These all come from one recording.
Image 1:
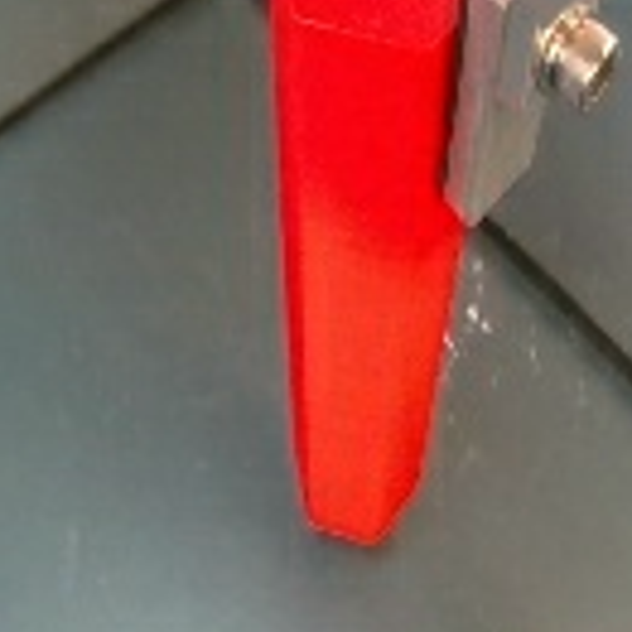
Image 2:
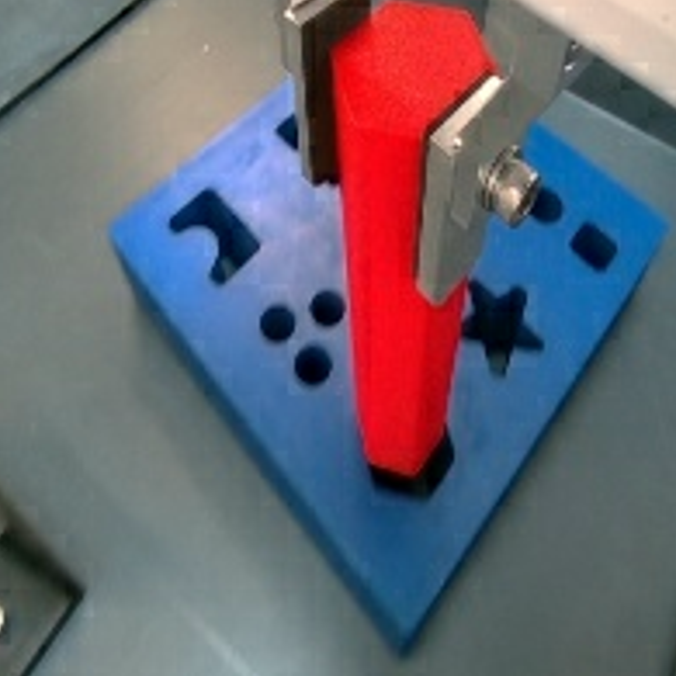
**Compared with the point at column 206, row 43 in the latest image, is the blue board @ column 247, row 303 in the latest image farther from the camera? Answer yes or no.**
No

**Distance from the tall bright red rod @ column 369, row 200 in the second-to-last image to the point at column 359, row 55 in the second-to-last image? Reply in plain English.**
The distance separating the point at column 359, row 55 in the second-to-last image and the tall bright red rod @ column 369, row 200 in the second-to-last image is roughly 2.5 cm.

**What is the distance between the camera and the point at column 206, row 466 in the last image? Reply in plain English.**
The distance between the lens and the point at column 206, row 466 in the last image is 30.3 cm.

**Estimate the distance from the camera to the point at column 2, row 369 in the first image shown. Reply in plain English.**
The point at column 2, row 369 in the first image shown sits 27.7 cm from the camera.

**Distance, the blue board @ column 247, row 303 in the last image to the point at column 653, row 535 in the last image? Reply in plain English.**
The blue board @ column 247, row 303 in the last image and the point at column 653, row 535 in the last image sit about 23.2 cm from each other.

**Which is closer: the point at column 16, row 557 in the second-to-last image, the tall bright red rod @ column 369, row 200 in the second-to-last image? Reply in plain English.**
Measured from the camera, the closer of the point at column 16, row 557 in the second-to-last image and the tall bright red rod @ column 369, row 200 in the second-to-last image is the tall bright red rod @ column 369, row 200 in the second-to-last image.

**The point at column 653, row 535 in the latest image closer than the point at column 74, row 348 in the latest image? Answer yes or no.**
Yes

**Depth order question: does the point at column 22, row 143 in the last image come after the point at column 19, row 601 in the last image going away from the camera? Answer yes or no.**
Yes

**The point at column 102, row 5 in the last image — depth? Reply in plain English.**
As far as I can tell, the point at column 102, row 5 in the last image is 46.3 cm from the camera.

